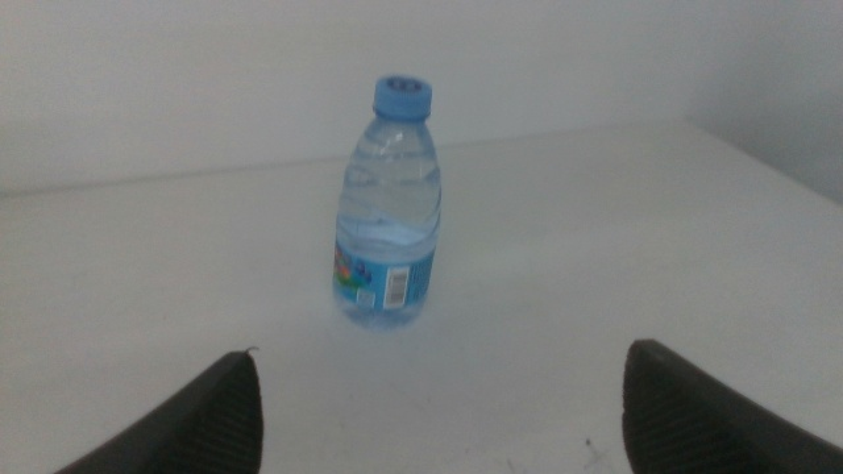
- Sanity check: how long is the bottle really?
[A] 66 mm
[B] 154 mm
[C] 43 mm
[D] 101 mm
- [B]
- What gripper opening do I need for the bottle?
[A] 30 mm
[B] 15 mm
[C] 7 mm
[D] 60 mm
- [D]
